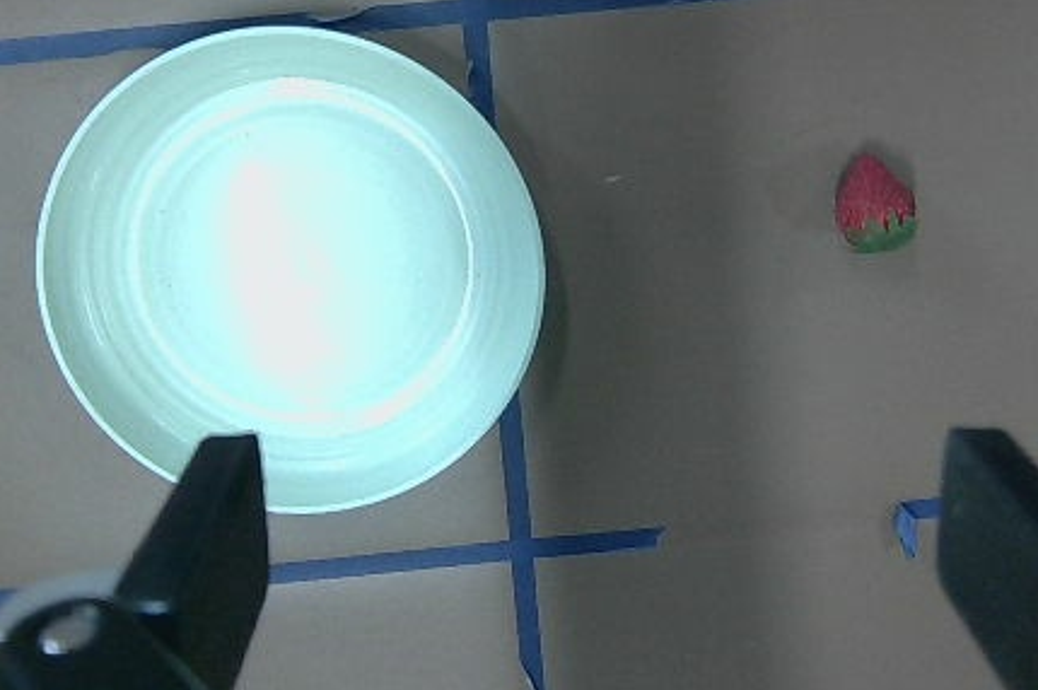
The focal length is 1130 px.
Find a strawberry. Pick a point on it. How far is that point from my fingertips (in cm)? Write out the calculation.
Where the fingertips would meet: pixel (600, 460), depth ~ 15.9 cm
Strawberry: pixel (877, 213), depth ~ 44.5 cm
Ahead = object depth - fingertip depth = 44.5 - 15.9 = 28.6 cm
Right of the fingertips ~ 13.0 cm
Down from the fingertips ~ -2.8 cm
Distance = sqrt(ahead**2 + right**2 + down**2) = sqrt(28.6**2 + 13.0**2 + (-2.8)**2) = 31.5 cm
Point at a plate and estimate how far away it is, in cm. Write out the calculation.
Pixel: (293, 240)
Edge pixels: (47, 193), (534, 340)
Size in the image = sqrt((534 - 47)**2 + (340 - 193)**2) = 509 px
True size ~ 19.9 cm
Distance from the camera = focal length * true size / size in the image = 1130 * 19.9 / 509 = 44.2 cm
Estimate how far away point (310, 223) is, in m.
0.46
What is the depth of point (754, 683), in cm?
52.1
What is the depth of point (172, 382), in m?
0.47
